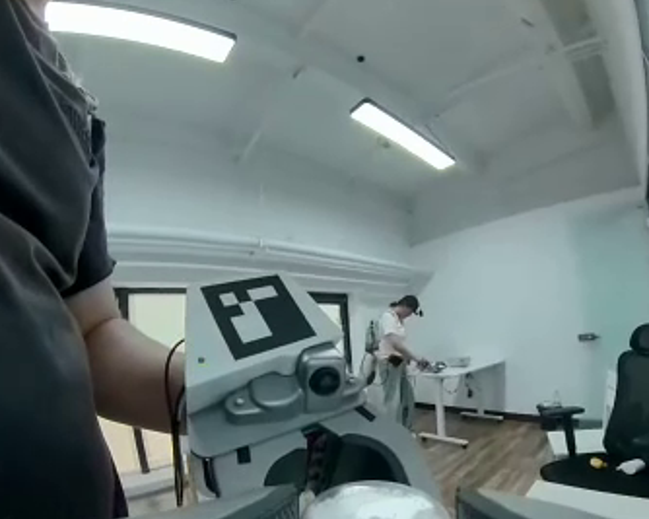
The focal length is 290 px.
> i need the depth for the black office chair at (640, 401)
0.78 m
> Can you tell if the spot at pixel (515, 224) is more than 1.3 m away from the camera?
yes
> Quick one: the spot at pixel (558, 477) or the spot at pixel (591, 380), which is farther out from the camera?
the spot at pixel (591, 380)
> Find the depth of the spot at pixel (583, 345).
2.15 m
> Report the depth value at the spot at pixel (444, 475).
1.69 m
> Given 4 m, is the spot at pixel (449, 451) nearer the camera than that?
yes
